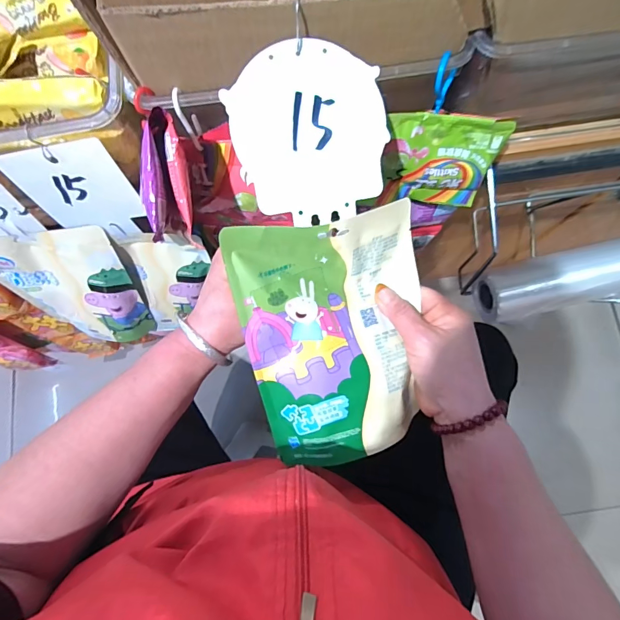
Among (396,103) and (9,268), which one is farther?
(9,268)

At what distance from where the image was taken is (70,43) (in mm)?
350

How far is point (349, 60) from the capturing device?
293mm

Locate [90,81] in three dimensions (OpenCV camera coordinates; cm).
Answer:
(-18.3, -19.0, 32.6)

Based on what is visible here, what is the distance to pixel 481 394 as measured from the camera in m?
0.298

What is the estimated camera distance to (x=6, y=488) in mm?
269

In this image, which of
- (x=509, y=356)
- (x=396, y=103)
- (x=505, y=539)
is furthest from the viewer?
(x=509, y=356)

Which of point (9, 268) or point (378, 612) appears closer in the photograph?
point (378, 612)

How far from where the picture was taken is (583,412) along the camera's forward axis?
98.8 cm

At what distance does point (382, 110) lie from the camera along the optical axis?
0.300m

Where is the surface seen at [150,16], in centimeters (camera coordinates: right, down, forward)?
(-10.9, -20.0, 26.8)

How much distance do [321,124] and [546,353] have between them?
0.959m

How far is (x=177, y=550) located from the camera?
233mm

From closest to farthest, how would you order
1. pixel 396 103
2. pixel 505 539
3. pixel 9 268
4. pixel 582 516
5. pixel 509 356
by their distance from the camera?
1. pixel 505 539
2. pixel 396 103
3. pixel 9 268
4. pixel 509 356
5. pixel 582 516

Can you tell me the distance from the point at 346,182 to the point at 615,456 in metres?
1.071

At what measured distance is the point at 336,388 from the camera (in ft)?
1.039

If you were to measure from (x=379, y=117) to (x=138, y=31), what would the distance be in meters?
0.183

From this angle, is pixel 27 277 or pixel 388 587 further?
pixel 27 277

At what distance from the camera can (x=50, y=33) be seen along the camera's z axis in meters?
0.353

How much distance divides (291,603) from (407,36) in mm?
387

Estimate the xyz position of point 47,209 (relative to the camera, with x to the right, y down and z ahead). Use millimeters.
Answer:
(-272, -104, 407)

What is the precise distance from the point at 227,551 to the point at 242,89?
0.974 ft

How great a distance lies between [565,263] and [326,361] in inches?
14.73
